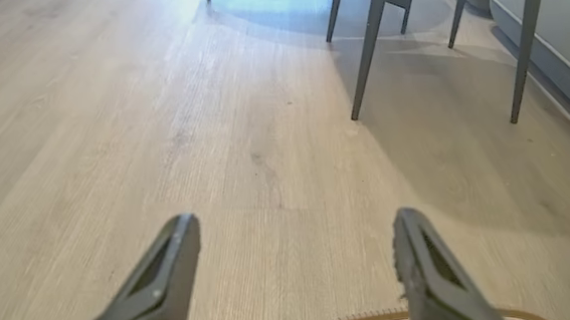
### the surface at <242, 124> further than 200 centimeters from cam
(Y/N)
N

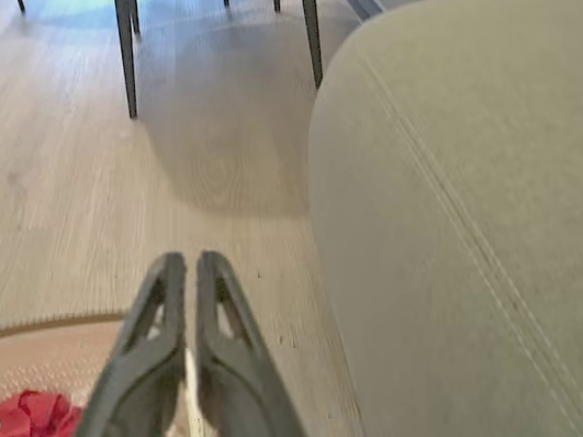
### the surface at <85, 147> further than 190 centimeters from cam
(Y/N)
N

